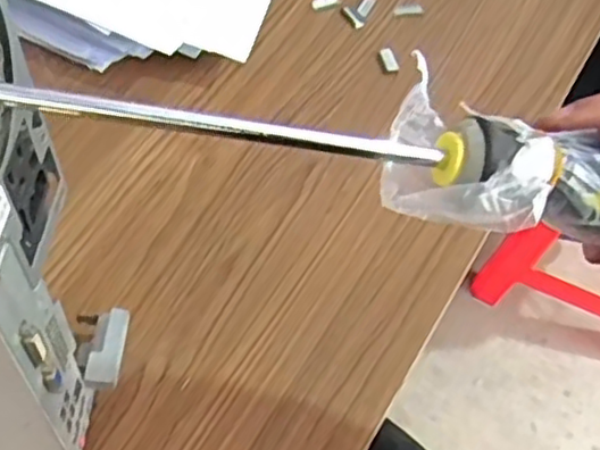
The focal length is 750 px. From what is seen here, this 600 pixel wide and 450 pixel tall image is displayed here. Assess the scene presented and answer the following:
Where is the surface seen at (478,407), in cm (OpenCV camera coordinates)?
(28.1, 28.8, 120.0)

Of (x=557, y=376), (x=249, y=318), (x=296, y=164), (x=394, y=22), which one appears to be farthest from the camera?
(x=557, y=376)

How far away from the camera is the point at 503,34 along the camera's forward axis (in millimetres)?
645

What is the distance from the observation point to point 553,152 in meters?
0.23

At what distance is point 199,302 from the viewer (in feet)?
1.61

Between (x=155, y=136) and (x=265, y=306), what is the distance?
0.15 m

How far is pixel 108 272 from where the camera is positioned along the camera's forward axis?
0.49 meters

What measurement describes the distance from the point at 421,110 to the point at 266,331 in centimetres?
26.3

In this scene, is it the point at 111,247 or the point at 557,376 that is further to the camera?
the point at 557,376

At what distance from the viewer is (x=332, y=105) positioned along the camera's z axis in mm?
585

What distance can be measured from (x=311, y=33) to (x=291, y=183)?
14.6 centimetres

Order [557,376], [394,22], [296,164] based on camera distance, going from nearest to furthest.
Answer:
1. [296,164]
2. [394,22]
3. [557,376]

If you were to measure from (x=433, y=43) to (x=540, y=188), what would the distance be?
43.6cm

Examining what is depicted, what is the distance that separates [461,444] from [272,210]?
77.5 centimetres

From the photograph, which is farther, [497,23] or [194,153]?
[497,23]

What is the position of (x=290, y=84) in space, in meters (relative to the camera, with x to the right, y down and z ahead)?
(-0.008, -0.106, 0.574)

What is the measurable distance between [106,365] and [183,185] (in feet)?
0.53

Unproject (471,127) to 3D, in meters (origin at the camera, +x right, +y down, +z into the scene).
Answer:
(0.049, -0.028, 0.224)

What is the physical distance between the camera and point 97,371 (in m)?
0.42

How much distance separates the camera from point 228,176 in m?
0.54

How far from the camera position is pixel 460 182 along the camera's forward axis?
0.22 m

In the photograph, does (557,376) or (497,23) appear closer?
(497,23)

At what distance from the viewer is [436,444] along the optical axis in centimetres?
116.5
